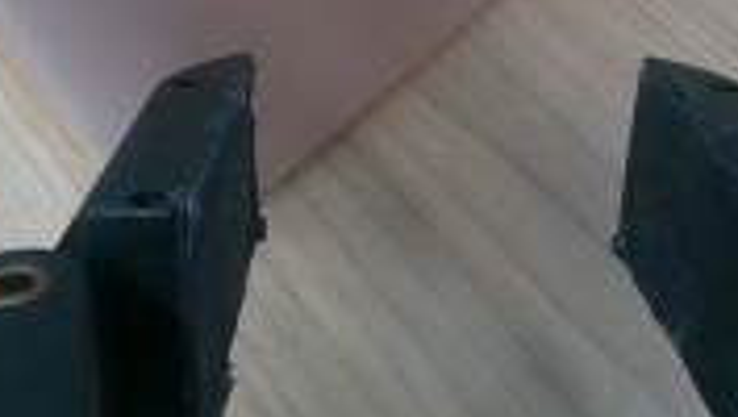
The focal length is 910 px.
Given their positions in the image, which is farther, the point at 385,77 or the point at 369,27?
the point at 385,77

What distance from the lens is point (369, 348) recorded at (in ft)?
0.576

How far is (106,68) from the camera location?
105 millimetres

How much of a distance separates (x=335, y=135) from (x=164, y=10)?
0.096 metres

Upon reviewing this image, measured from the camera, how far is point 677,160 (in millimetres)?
94

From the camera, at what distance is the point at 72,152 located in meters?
0.188

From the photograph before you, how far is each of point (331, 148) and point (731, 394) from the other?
0.115 meters

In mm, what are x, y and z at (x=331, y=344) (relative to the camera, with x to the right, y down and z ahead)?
(-7, 25, 176)

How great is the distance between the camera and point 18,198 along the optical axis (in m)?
0.185

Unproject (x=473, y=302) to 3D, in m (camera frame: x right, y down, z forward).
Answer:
(0.020, 0.018, 0.179)

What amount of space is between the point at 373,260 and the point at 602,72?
0.216 ft

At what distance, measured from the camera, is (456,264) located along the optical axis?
0.182 meters

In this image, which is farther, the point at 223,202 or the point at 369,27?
the point at 369,27

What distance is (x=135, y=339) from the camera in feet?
0.249

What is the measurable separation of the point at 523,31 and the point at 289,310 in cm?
8.0

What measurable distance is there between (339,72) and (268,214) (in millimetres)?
36

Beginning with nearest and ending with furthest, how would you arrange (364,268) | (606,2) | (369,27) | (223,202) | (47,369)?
1. (47,369)
2. (223,202)
3. (369,27)
4. (364,268)
5. (606,2)

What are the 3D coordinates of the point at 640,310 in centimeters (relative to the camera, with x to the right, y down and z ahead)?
(5.2, 1.9, 17.9)

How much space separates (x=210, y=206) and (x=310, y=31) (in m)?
0.066

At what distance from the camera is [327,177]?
0.187 meters

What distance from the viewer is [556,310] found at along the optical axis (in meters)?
0.179

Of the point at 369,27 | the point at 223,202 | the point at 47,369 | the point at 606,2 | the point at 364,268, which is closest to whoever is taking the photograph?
the point at 47,369
